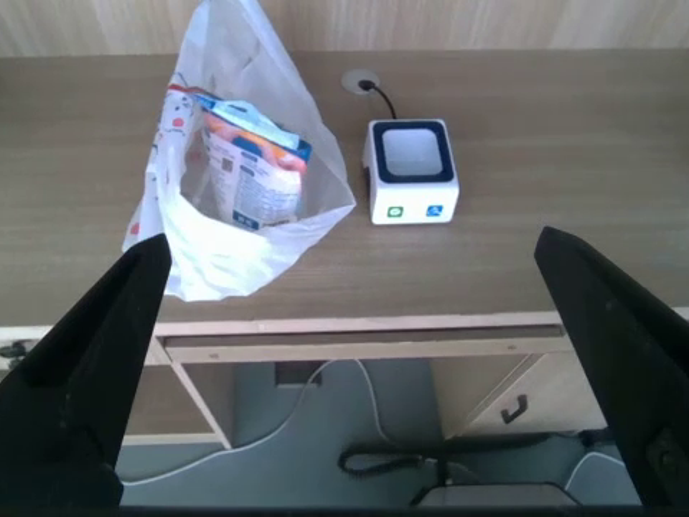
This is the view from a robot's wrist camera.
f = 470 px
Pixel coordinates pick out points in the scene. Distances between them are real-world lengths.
Any idea how far the spot at 619,486 is from the spot at 257,440? Reply in plain English.
Just about 32.9 inches.

How far does the spot at 277,236 sit from the spot at 439,68? Reply in plain English.
Best guess: 18.2 inches.

How far is the spot at 439,68 from where the picture was taken? Reply in plain English.
Maybe 29.8 inches.

please estimate depth for the spot at 257,440
Reply in plain English.
The depth is 43.0 inches.

From this vantage point, how far off is the spot at 277,236? Reply in plain English.
Its depth is about 17.7 inches.

Is the spot at 249,28 more distant from the camera than 40 inches? Yes or no?
no

Compare the depth of the spot at 332,303 and the spot at 389,461. Which is farther? Reply in plain English.
The spot at 389,461, by depth.

